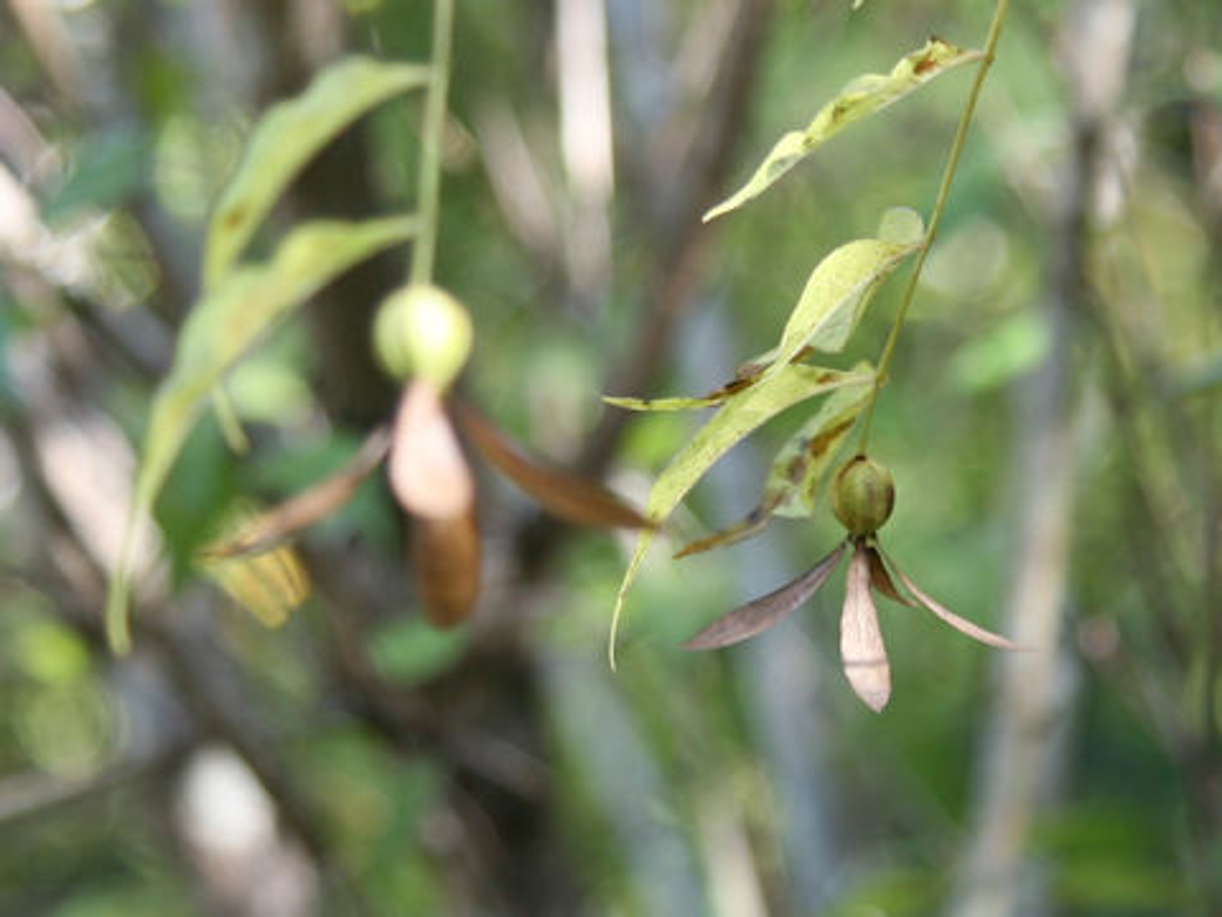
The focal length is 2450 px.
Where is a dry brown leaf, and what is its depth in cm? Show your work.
Pixel: (546, 477)
Edge pixels: (454, 416), (647, 526)
Apparent span = √((647 - 454)² + (526 - 416)²) = 222 px
True span ≈ 2.0 cm
Depth = focal length × true span / apparent span = 2450 × 2.0 / 222 = 22.1 cm
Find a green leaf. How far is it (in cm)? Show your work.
Pixel: (230, 345)
Edge pixels: (108, 635), (327, 222)
Apparent span = √((327 - 108)² + (635 - 222)²) = 467 px
True span ≈ 4.0 cm
Depth = focal length × true span / apparent span = 2450 × 4.0 / 467 = 21.0 cm
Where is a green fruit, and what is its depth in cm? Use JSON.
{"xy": [423, 334], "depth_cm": 22.4}
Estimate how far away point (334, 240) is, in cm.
21.8
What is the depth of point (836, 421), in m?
0.195
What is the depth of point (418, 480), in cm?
22.0
